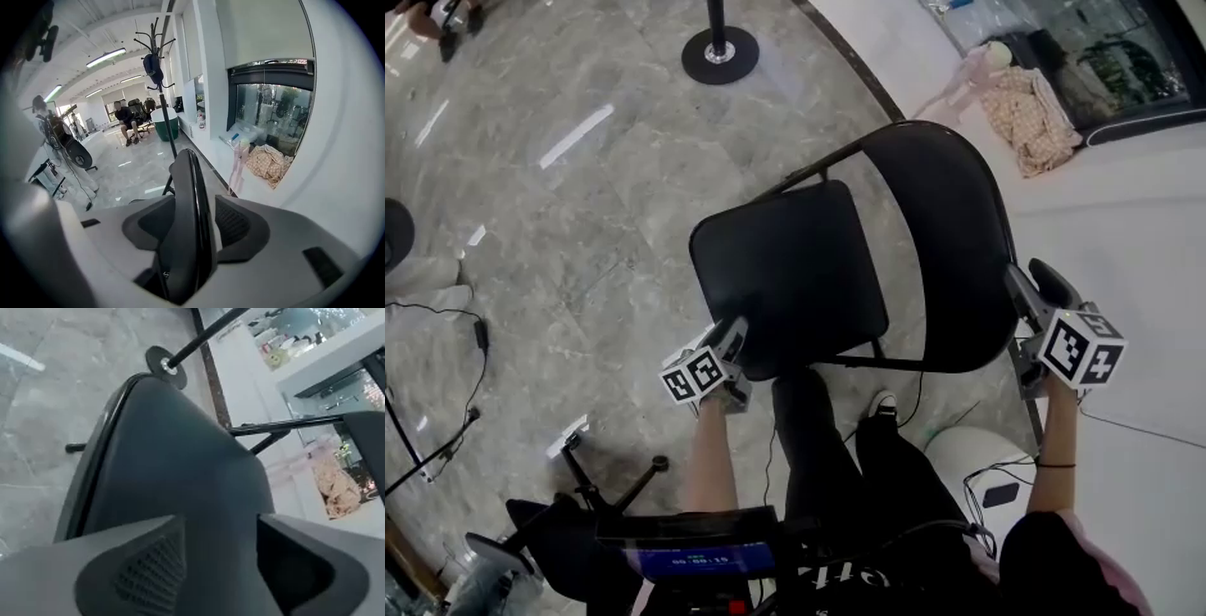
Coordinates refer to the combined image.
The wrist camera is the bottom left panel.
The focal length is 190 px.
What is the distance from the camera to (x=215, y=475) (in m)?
0.279

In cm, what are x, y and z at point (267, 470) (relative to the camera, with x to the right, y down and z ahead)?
(38.0, 5.4, 93.4)

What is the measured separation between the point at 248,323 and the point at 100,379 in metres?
1.460

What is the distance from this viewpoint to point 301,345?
3.664 ft

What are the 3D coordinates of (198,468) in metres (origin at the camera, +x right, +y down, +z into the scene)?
(0.007, 0.009, 0.253)

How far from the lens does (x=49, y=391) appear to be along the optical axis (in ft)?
1.665

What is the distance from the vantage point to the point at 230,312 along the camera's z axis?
0.684 metres

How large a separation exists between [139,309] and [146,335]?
24.7 centimetres

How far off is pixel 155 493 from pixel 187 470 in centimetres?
5.9

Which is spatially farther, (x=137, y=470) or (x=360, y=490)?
(x=360, y=490)

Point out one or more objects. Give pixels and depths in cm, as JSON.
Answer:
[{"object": "seat", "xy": [169, 463], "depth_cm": 21.8}]

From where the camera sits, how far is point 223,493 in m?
0.277

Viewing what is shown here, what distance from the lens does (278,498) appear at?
2.940ft

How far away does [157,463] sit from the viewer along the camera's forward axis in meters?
0.206

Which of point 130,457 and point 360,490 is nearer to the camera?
point 130,457

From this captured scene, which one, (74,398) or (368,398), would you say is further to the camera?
(368,398)

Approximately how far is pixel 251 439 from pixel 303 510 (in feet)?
1.532

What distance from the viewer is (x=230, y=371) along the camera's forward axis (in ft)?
3.917
